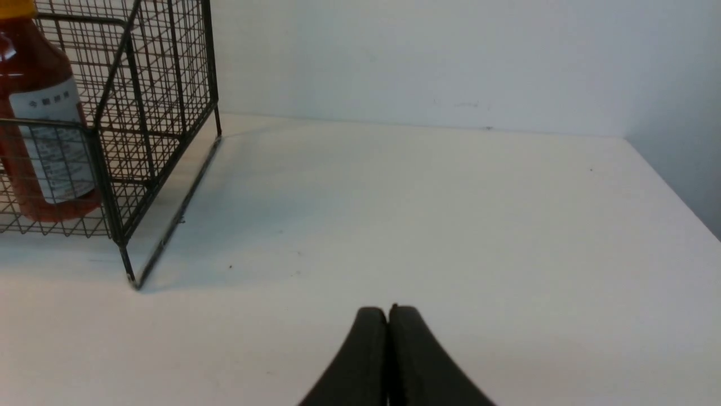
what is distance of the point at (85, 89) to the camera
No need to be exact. roughly 528 mm
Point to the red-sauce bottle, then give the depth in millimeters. (45, 141), 314 mm
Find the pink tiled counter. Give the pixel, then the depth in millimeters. I can't tell, because I don't see any pink tiled counter.
